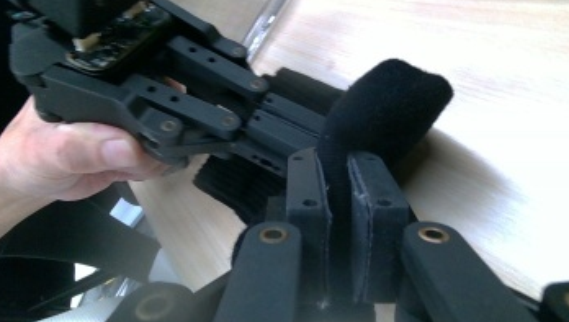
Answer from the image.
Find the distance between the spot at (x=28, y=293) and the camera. 123.2 centimeters
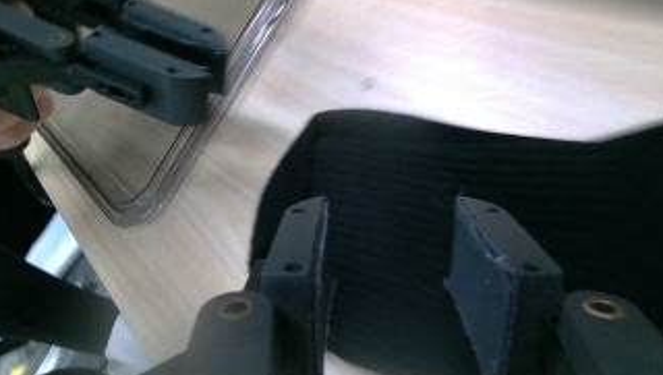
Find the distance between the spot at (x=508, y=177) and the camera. 13.8 centimeters
